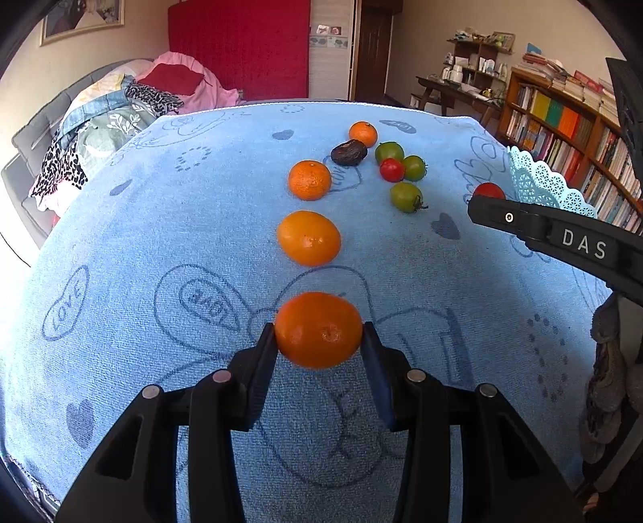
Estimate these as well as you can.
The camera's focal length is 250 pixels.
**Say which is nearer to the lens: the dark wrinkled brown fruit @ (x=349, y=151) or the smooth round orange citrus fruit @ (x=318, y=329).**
The smooth round orange citrus fruit sits closer.

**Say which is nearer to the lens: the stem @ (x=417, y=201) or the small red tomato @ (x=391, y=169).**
The stem sits closer.

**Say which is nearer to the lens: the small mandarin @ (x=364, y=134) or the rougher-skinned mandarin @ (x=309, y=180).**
The rougher-skinned mandarin sits closer.

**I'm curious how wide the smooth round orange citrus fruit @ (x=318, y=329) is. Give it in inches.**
Approximately 1.6 in.

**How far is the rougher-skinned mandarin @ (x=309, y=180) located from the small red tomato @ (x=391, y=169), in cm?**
I get 9.7 cm.

